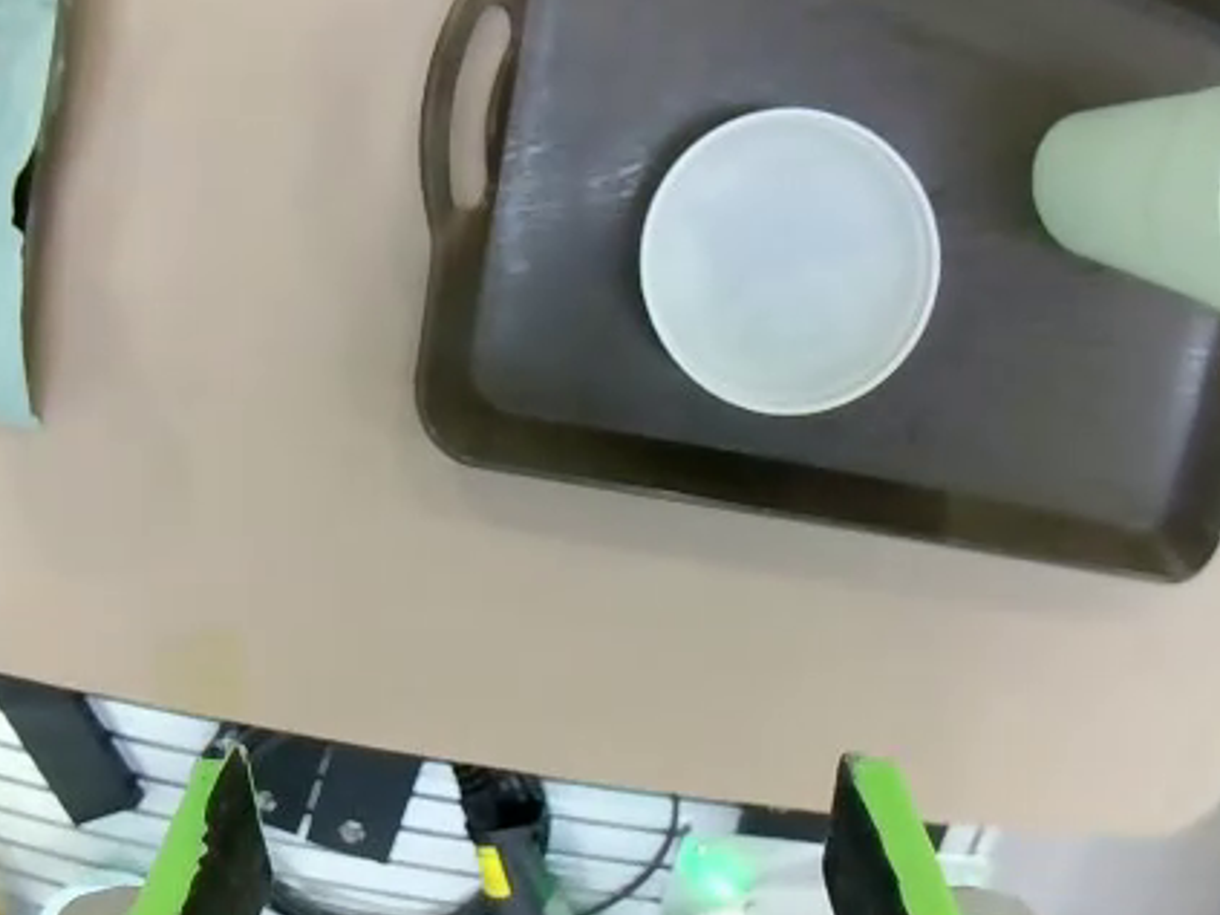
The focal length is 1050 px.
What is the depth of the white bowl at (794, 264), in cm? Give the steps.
Actual size ~ 11.5 cm
Edges: (790, 108), (790, 414)
Size in pixels = 414 - 108 = 306 px
Depth = focal length * actual size / size in pixels = 1050 * 11.5 / 306 = 39.5 cm
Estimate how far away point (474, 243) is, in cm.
41.7
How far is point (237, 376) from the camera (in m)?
0.45
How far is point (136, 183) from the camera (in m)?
0.42
